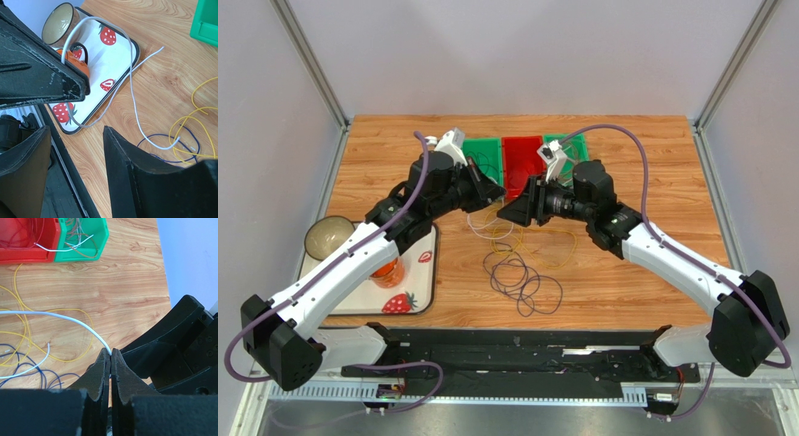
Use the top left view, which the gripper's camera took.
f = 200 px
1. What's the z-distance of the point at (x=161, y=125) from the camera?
Roughly 36.5 centimeters.
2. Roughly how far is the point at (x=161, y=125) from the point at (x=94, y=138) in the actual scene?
Roughly 14.8 centimeters.
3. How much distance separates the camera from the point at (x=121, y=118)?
Roughly 41.4 centimeters.
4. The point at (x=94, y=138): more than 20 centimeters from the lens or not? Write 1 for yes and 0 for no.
1
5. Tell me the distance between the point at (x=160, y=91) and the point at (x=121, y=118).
Roughly 9.3 centimeters.
